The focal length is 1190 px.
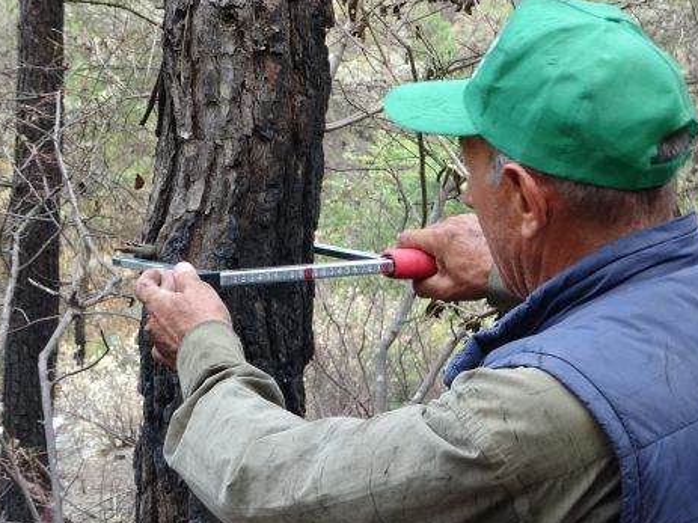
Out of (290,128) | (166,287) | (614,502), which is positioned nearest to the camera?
(614,502)

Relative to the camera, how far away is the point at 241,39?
284cm

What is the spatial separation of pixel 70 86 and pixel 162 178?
32.4ft

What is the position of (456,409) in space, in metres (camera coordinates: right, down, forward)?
(0.13, 0.18, 1.48)

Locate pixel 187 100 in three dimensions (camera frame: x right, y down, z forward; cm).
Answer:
(-39, -39, 286)

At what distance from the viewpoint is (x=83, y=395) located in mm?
12978

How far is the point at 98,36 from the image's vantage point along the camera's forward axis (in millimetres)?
12381

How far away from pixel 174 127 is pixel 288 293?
1.61ft

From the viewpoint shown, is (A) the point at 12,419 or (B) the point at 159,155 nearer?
(B) the point at 159,155

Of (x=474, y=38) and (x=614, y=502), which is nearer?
(x=614, y=502)

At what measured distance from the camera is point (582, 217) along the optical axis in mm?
1640

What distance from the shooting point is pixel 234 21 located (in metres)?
2.84

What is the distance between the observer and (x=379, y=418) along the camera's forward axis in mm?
1578

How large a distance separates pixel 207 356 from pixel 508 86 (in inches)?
25.0

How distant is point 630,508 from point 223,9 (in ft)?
5.90

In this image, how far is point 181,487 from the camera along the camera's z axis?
113 inches

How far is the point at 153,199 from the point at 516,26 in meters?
1.42

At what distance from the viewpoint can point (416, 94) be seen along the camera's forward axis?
198cm

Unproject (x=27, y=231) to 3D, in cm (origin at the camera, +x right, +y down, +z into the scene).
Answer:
(-254, -24, 946)

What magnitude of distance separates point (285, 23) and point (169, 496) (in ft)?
3.85

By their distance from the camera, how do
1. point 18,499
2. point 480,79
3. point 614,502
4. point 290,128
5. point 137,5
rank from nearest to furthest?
point 614,502
point 480,79
point 290,128
point 18,499
point 137,5

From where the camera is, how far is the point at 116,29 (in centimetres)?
1227
